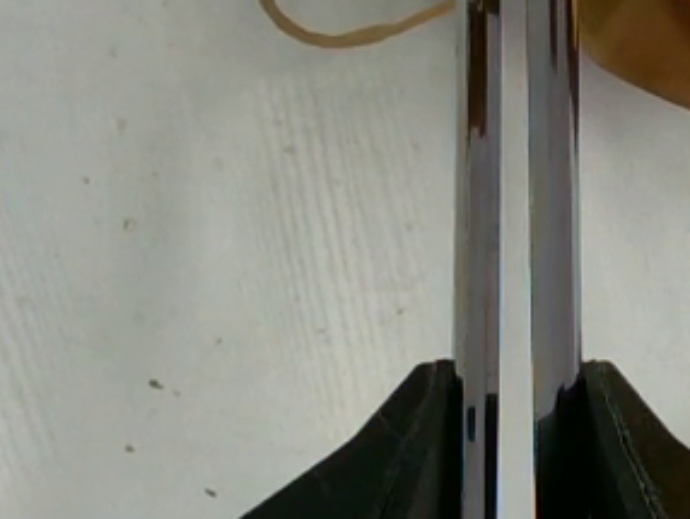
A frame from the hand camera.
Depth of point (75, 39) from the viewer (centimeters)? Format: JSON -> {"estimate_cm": 32.7}
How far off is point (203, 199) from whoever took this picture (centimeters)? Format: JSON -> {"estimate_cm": 34.1}
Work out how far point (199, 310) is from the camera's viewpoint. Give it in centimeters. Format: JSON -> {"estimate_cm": 34.4}
